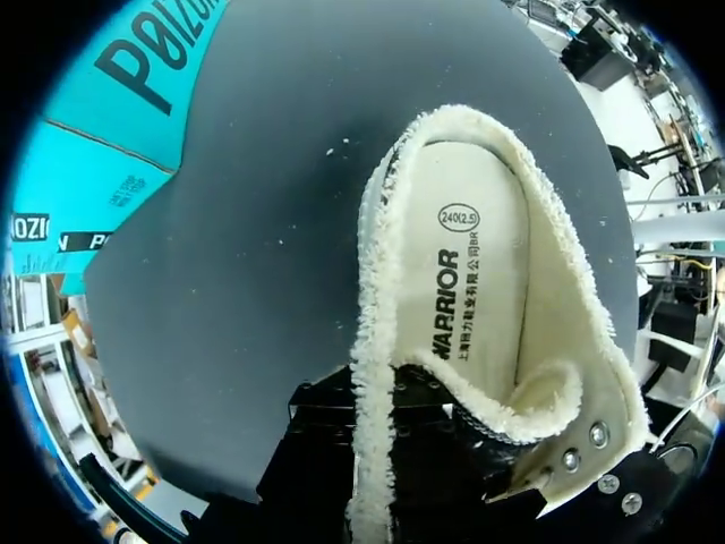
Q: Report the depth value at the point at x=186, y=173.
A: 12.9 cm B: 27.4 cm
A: A
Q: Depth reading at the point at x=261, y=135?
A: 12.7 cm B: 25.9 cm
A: A
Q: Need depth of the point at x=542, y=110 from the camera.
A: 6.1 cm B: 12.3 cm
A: B
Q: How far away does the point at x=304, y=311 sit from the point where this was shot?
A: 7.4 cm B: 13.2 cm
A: B
